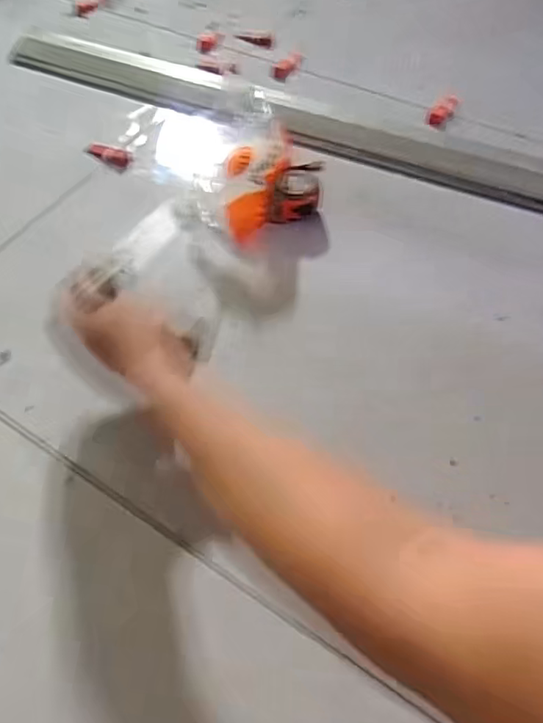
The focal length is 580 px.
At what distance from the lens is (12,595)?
0.449 meters

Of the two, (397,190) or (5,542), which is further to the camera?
(397,190)

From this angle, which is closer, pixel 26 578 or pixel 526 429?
pixel 26 578

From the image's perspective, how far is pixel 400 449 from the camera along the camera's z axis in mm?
587

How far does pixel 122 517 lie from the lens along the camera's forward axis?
498mm

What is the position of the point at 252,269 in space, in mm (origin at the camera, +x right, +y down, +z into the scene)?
(-25, -115, 699)

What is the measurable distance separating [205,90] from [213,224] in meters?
0.287

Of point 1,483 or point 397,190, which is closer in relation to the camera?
point 1,483

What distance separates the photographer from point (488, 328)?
0.665 m

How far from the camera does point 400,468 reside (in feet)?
1.886

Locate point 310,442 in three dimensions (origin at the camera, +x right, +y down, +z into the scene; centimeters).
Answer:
(3.5, 7.6, 58.5)

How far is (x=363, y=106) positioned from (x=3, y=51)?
2.000ft

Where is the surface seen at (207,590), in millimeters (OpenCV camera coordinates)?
(-53, 178, 475)

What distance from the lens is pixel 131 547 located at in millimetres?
477

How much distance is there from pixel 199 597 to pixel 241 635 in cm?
4.1

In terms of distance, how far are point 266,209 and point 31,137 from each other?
15.51 inches

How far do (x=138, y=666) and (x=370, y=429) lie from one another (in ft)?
0.975

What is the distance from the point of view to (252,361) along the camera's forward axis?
626 millimetres

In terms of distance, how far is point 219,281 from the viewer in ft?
2.206

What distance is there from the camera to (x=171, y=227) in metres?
0.706

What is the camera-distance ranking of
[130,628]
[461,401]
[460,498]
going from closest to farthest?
[130,628] < [460,498] < [461,401]

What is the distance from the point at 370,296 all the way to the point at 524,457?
22.8 centimetres

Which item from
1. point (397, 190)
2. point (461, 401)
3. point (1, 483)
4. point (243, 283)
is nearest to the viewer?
point (1, 483)
